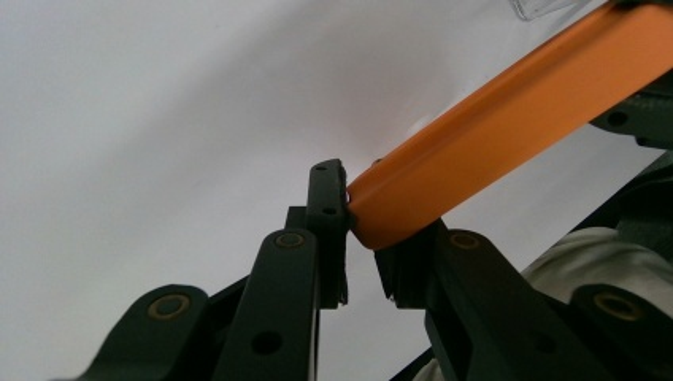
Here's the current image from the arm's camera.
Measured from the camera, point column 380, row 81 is 22 cm away.
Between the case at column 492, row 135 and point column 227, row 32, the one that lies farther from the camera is point column 227, row 32.
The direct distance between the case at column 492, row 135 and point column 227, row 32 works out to 17 cm.
